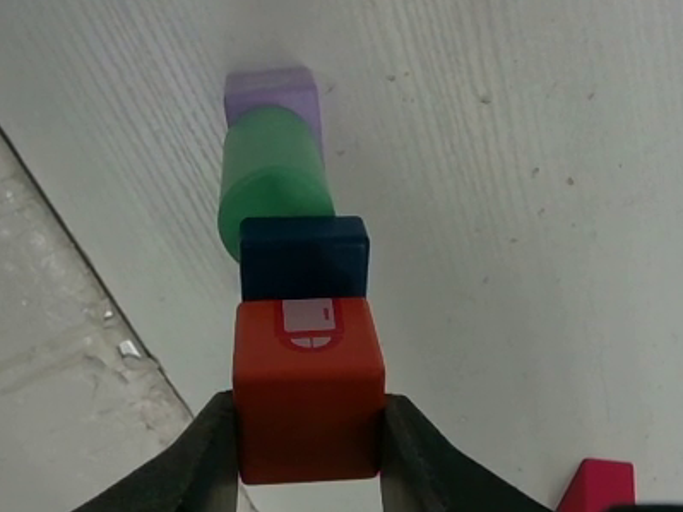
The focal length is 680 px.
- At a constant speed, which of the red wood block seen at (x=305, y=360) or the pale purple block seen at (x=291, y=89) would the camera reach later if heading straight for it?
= the pale purple block
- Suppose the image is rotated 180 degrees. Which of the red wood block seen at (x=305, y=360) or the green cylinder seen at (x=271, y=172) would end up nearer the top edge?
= the red wood block
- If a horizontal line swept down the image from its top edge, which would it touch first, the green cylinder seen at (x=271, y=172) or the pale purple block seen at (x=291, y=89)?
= the pale purple block
